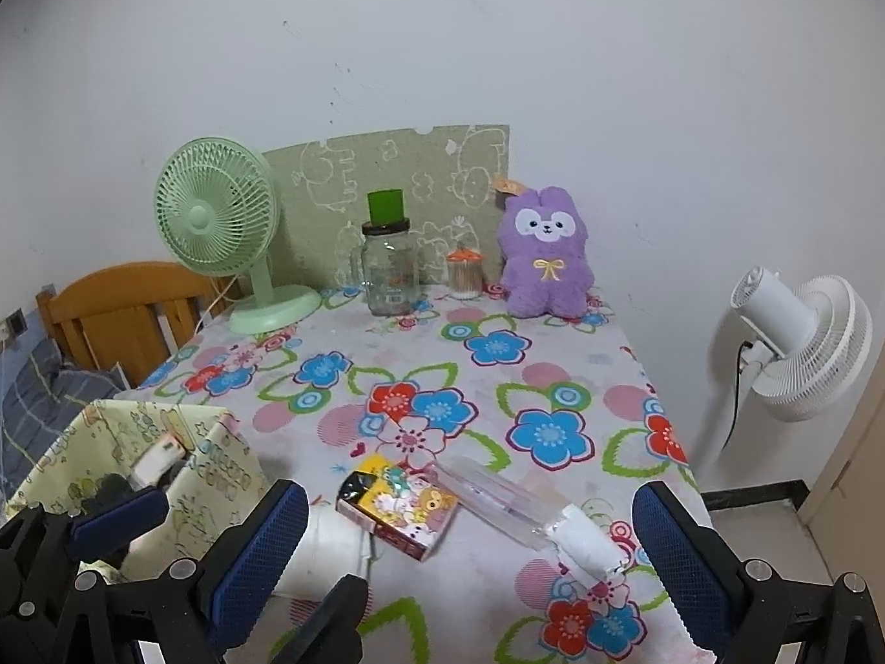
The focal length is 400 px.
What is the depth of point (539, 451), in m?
0.341
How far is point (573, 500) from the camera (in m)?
0.293
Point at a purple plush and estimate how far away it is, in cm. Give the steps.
Location: (542, 233)
Endpoints: (504, 256), (584, 251)
Size in pixels = sqrt((584 - 504)^2 + (256 - 251)^2) = 80 px
Actual size: about 12.0 cm
Depth = focal length * actual size / size in pixels = 400 * 12.0 / 80 = 60.0 cm
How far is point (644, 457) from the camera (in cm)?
32.5
